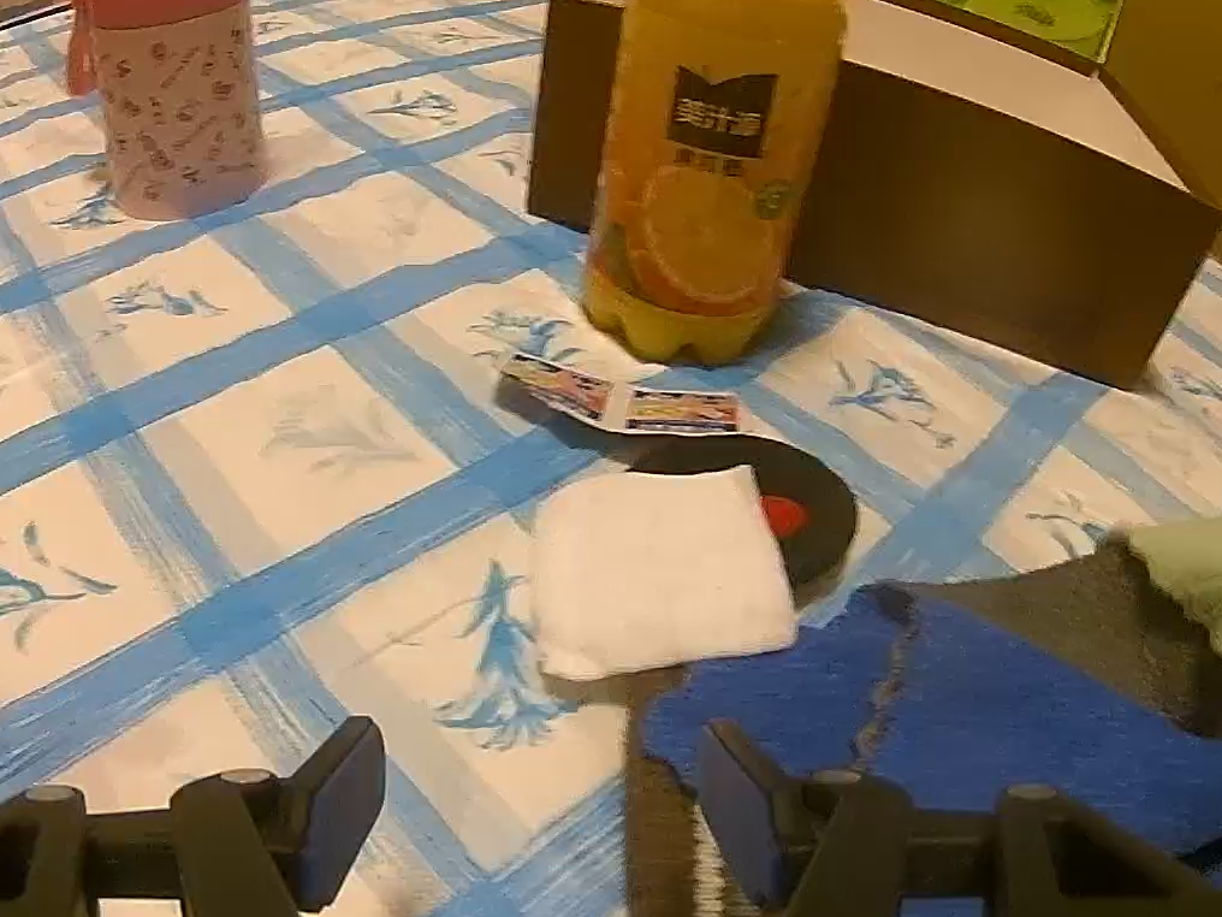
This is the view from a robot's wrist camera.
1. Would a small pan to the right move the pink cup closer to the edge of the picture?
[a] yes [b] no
[a] yes
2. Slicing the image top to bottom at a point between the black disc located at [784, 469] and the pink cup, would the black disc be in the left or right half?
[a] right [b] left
[a] right
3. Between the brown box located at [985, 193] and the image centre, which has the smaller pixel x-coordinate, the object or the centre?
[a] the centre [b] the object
[a] the centre
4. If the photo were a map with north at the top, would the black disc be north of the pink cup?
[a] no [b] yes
[a] no
